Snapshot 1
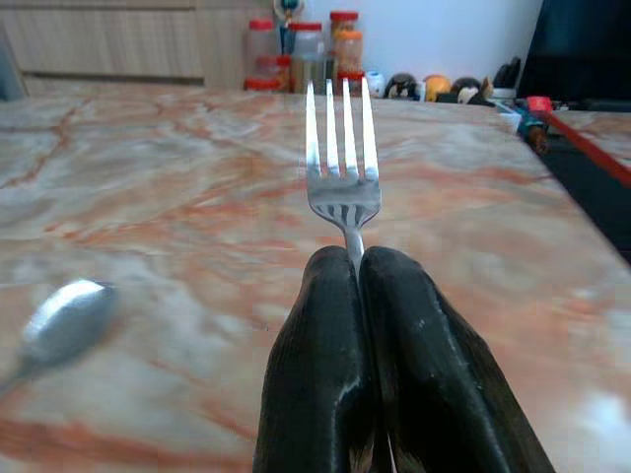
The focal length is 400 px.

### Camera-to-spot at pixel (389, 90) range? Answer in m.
1.361 m

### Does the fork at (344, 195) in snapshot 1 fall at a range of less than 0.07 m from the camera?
no

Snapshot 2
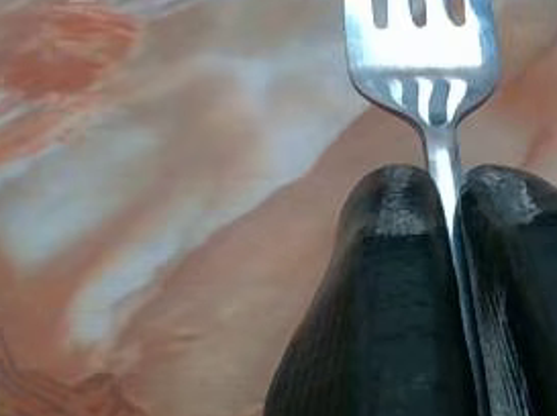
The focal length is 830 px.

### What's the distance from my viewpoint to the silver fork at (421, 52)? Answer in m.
0.130 m

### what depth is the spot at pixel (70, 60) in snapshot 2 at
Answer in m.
0.227 m

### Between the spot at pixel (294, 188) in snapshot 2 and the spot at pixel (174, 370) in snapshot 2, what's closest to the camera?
the spot at pixel (174, 370) in snapshot 2

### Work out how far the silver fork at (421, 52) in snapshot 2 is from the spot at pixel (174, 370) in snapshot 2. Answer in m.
0.073 m

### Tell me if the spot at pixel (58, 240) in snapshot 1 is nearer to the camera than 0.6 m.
yes

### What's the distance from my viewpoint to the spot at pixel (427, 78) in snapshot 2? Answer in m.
0.127 m

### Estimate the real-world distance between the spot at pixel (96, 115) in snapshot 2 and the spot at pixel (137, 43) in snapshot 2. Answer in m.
0.029 m

